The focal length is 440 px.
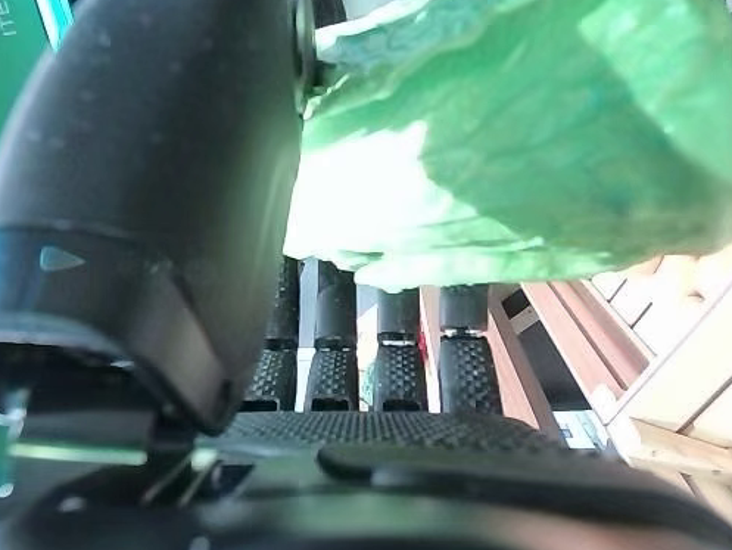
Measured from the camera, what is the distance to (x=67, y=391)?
4.8cm

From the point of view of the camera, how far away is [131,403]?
4.8 centimetres

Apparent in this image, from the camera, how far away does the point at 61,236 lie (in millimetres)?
43

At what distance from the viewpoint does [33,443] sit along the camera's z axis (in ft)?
0.15

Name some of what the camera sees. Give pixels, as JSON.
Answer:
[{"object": "leaves", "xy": [541, 121]}]

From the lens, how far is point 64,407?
48 millimetres

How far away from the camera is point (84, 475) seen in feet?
0.15
